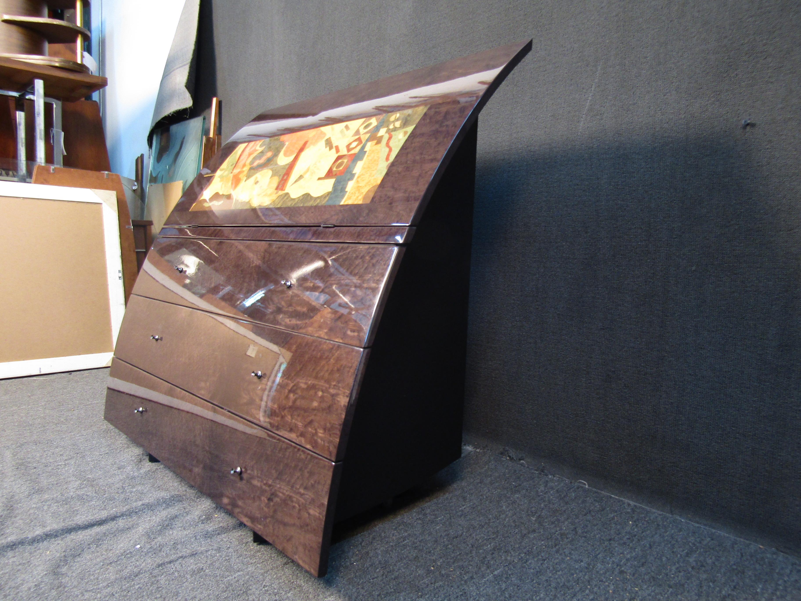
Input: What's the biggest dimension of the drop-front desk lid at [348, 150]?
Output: Around 3.4 ft long.
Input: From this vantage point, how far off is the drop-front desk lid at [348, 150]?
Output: It's about 5.2 ft away.
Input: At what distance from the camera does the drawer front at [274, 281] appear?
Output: About 5.0 ft from the camera.
